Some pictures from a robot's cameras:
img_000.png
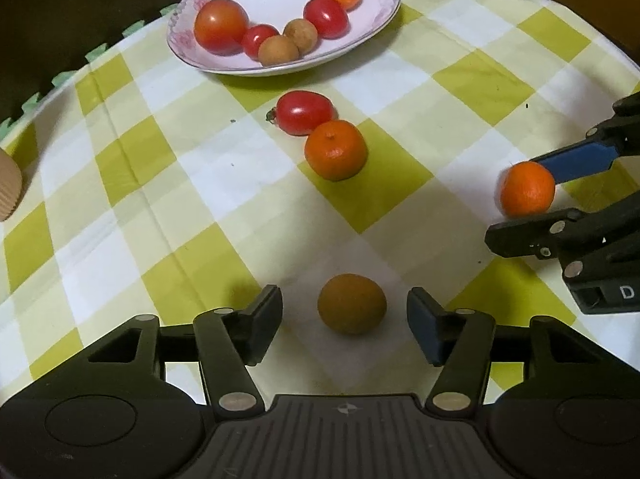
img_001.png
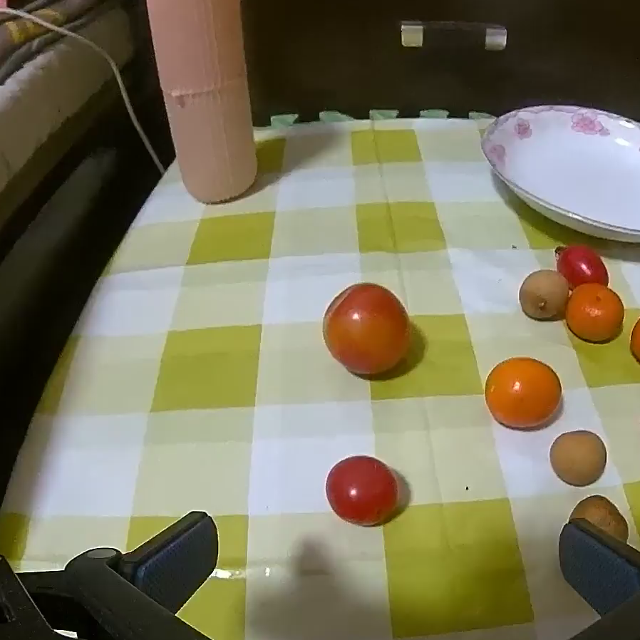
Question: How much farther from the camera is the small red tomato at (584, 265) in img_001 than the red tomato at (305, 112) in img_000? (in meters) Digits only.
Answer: 0.089

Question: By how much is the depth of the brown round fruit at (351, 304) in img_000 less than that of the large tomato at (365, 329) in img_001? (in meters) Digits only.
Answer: 0.092

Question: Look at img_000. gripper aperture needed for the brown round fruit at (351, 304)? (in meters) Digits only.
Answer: 0.030

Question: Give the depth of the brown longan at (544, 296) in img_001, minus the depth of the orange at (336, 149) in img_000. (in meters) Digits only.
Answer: 0.088

